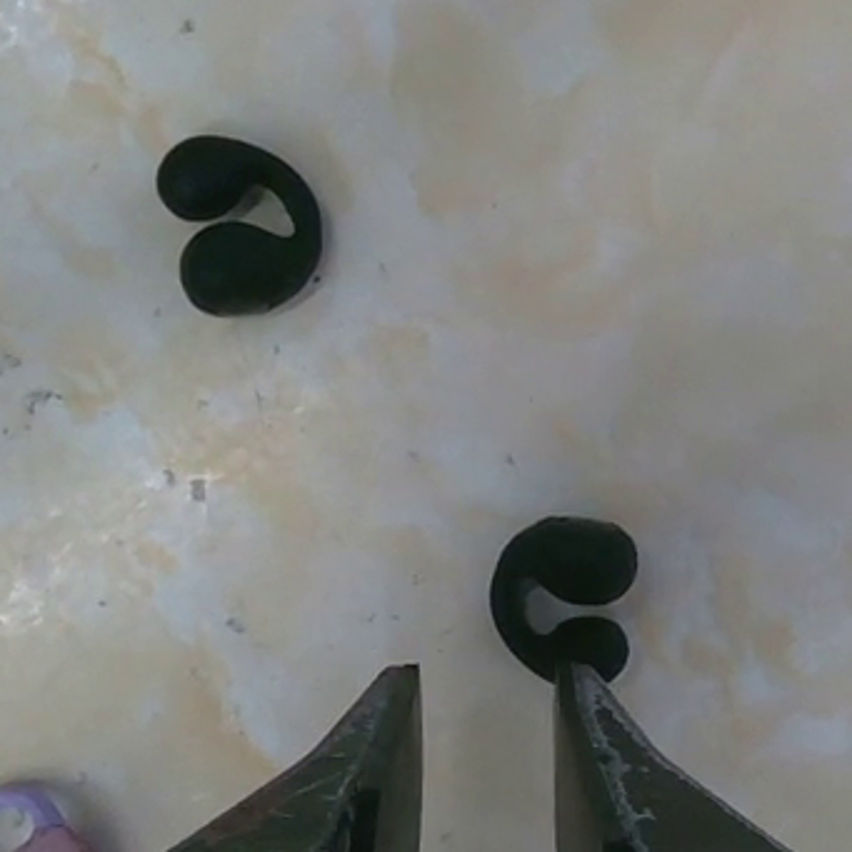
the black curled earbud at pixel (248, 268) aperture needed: 0.018 m
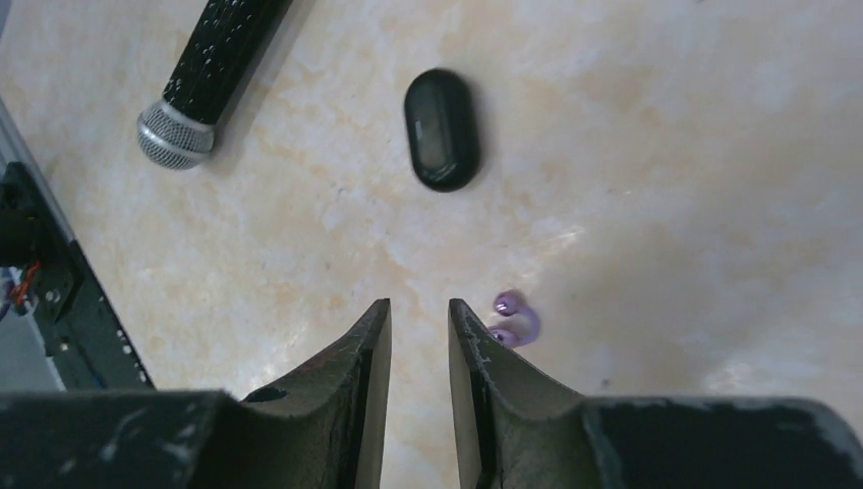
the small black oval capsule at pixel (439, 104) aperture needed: 0.036 m
